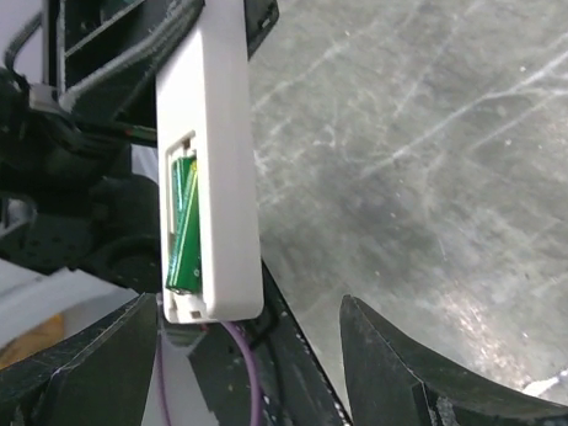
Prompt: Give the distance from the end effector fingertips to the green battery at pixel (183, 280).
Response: Around 2.1 centimeters

